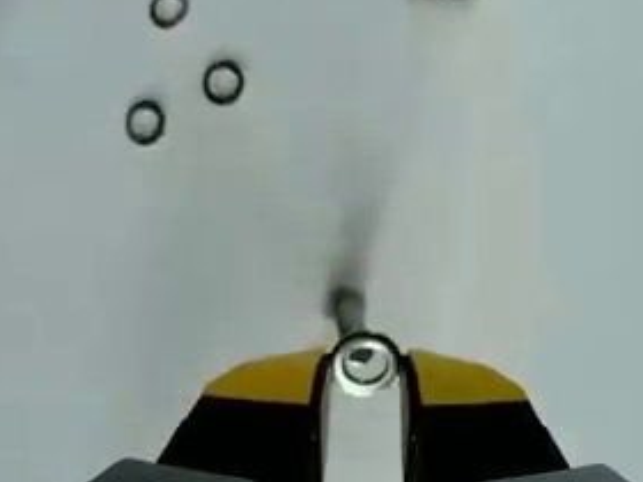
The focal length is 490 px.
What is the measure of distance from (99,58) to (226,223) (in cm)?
9.2

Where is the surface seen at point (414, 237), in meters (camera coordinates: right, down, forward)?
(0.037, -0.001, 0.193)

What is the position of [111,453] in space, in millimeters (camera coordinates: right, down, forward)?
(-98, 105, 200)

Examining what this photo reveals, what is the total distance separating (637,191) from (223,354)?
0.648ft

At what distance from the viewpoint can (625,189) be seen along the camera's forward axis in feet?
0.633

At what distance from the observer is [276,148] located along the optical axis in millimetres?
189

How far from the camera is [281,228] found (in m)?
0.192

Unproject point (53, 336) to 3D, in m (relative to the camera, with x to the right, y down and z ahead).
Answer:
(-0.120, 0.048, 0.196)

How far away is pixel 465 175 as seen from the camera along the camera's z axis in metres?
0.191

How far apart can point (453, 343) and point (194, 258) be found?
0.365 feet

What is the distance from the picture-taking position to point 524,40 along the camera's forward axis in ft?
0.611

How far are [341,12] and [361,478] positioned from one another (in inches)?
7.99

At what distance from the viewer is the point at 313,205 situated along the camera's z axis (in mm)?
191

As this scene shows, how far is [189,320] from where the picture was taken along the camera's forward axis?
0.195 meters

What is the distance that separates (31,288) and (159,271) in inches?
2.61

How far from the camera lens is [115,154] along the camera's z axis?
7.45 inches

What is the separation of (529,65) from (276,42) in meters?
0.110

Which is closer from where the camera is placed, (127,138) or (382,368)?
(382,368)

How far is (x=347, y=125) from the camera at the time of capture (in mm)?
189

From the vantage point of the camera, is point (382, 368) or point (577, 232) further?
point (577, 232)
